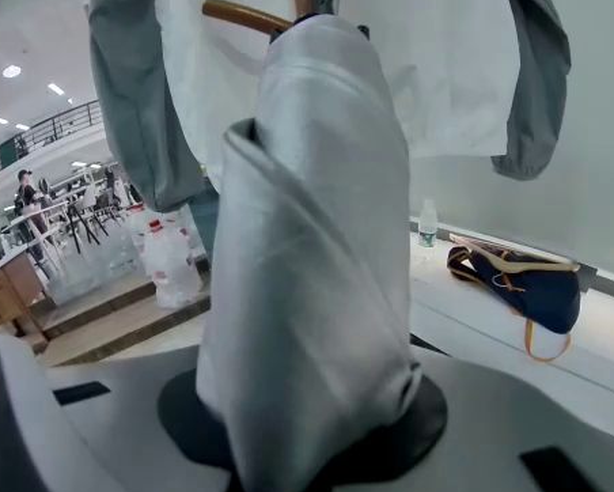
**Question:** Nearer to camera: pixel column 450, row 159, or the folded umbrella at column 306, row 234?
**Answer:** The folded umbrella at column 306, row 234.

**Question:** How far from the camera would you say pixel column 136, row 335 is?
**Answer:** 35.5 inches.

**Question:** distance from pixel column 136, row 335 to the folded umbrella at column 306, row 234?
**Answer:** 53.1 inches.

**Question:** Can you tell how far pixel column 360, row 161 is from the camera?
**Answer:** 2.8 inches.

